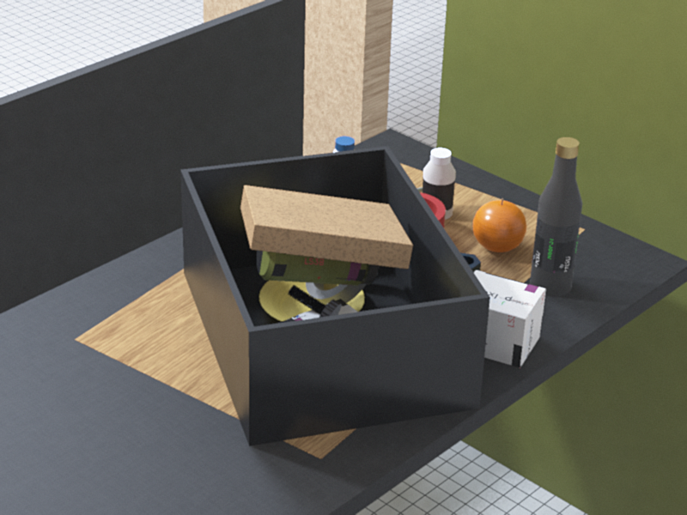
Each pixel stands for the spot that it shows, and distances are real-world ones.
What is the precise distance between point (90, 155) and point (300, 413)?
73.1 centimetres

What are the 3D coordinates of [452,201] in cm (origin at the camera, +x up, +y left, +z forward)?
(8.6, -16.6, 230.4)

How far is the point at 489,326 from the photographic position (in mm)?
1979

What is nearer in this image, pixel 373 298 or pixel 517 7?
pixel 373 298

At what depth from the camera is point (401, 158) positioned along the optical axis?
247.5 centimetres

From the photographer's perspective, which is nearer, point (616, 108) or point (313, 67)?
point (616, 108)

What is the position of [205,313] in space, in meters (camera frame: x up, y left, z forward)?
(-0.075, 0.185, 2.022)

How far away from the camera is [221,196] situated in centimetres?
210.1

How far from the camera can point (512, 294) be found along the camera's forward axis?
1995 mm

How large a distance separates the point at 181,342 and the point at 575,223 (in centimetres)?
56.5

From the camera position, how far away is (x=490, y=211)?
219.9 centimetres

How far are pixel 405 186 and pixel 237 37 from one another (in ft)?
1.94

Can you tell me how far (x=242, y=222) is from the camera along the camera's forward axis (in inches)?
83.96

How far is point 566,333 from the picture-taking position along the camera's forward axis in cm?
206.1

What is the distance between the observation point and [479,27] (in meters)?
2.54

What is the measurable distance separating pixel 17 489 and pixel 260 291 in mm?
478

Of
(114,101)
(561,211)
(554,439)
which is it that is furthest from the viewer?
(554,439)
